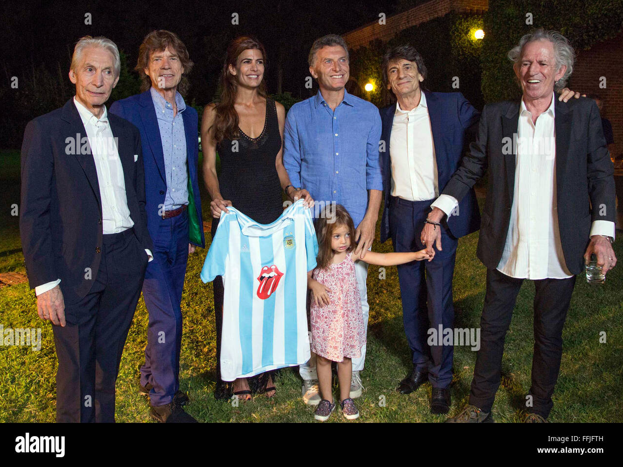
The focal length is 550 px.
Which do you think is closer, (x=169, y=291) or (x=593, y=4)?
(x=169, y=291)

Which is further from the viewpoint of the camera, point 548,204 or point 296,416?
point 296,416

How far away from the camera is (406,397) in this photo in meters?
4.18

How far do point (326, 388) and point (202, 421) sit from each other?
91 cm

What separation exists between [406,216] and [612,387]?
2097 mm

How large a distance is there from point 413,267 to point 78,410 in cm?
252

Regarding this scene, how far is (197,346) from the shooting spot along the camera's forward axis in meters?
5.41

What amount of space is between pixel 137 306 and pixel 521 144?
5.12 meters

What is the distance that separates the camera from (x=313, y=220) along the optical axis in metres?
3.99

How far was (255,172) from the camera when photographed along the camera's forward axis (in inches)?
154

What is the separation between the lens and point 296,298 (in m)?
3.79

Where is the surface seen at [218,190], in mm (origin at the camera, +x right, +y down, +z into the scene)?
(-658, -306, 3882)

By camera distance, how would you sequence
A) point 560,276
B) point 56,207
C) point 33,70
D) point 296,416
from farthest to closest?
point 33,70
point 296,416
point 560,276
point 56,207

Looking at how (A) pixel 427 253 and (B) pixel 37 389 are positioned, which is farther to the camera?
(B) pixel 37 389

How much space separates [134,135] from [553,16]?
11252 mm

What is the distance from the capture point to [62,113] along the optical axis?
2782mm

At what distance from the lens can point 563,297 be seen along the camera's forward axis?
3.35 metres

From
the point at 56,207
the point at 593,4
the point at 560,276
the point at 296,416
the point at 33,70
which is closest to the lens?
the point at 56,207

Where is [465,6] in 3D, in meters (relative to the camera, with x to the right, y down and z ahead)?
(5.07, -7.49, 18.05)

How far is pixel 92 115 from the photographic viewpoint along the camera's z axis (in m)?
2.95

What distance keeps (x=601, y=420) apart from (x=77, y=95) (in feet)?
12.8

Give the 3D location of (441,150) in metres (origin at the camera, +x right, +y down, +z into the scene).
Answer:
(0.92, -0.59, 3.89)

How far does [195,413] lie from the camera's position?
399cm
